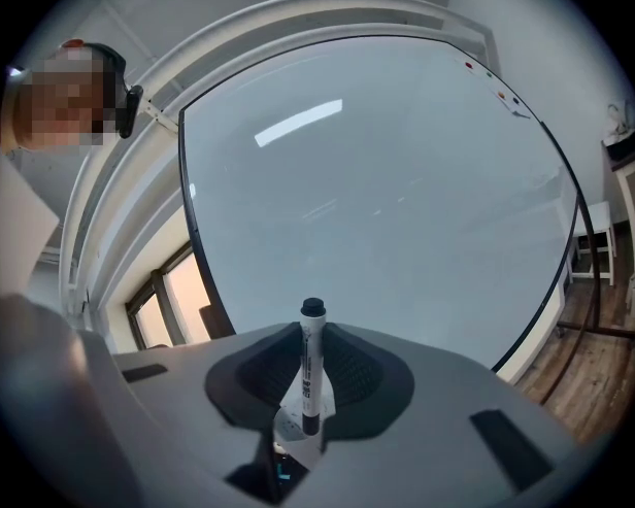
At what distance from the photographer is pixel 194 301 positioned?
1013 millimetres

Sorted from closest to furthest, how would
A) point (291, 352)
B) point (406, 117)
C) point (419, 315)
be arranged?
point (291, 352) < point (419, 315) < point (406, 117)

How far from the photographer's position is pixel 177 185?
71.4 centimetres

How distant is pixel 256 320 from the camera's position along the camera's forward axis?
180 mm

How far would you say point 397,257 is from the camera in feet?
0.56

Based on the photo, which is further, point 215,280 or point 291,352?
point 215,280

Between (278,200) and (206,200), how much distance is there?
0.414ft

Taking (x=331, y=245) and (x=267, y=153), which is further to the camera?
(x=267, y=153)

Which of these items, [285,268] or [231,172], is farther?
[231,172]

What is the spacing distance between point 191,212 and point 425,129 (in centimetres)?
40.8

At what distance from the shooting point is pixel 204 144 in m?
0.22

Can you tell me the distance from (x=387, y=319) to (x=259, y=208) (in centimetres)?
21.1

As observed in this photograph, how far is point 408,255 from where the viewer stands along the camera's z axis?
0.555 feet

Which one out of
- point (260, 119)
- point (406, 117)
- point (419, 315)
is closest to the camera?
point (419, 315)

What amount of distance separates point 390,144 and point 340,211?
0.430 feet

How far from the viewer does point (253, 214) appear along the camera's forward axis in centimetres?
19.5

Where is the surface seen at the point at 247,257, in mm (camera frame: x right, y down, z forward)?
(-89, 4, 190)

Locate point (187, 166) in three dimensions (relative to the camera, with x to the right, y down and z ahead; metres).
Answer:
(-0.255, -0.171, 0.225)

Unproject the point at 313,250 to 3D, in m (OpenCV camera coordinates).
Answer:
(-0.004, -0.004, 0.182)

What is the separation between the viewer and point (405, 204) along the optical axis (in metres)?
0.17

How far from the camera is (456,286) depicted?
158 millimetres

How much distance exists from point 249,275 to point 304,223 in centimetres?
9.6

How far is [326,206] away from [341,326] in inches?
5.43
